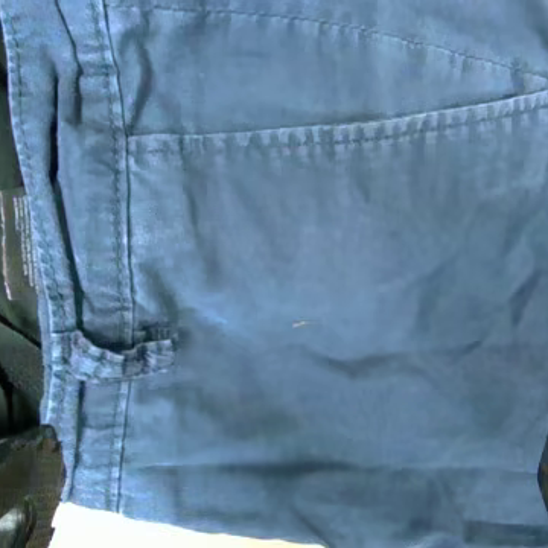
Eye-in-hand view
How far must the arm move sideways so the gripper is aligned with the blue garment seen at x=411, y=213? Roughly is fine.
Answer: 2 inches to the right.
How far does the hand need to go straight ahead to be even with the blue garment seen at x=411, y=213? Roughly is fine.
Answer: 6 inches.
